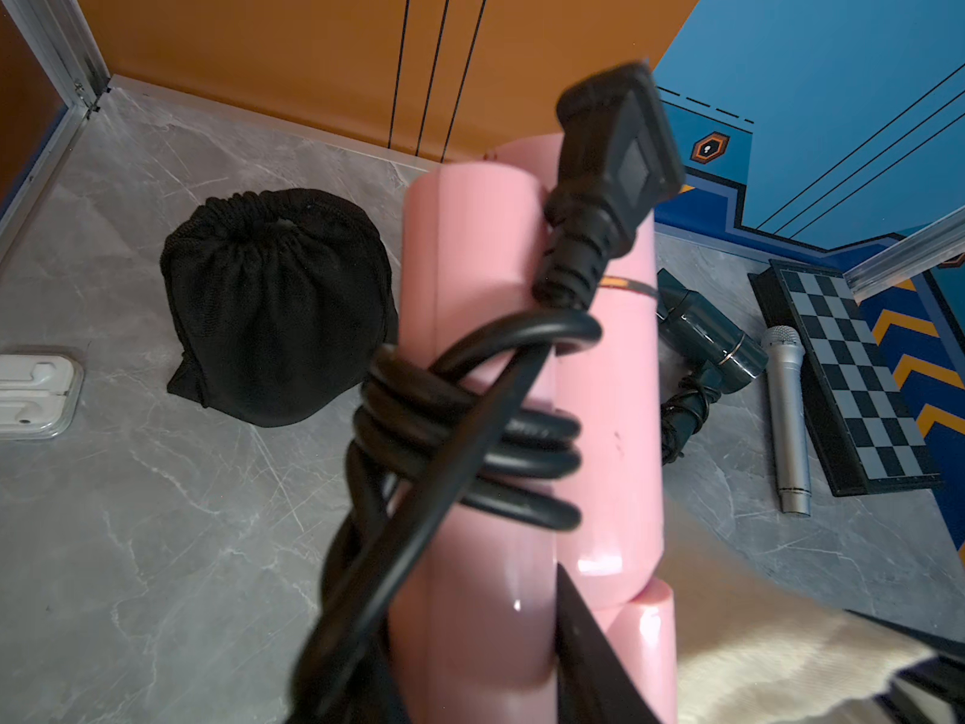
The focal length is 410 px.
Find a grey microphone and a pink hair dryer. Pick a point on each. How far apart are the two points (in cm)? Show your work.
Grey microphone: at (780, 338), depth ~ 54.5 cm
Pink hair dryer: at (499, 612), depth ~ 6.8 cm
Gap across the image ~ 41.5 cm
Depth gap = 54.5 - 6.8 = 47.7 cm
Distance = sqrt(gap across the image**2 + depth gap**2) = sqrt(41.5**2 + 47.7**2) = 63.2 cm
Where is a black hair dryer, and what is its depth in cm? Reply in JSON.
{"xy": [720, 350], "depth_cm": 47.9}
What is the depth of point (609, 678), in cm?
6.2
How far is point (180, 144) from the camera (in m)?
0.435
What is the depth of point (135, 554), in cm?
29.7
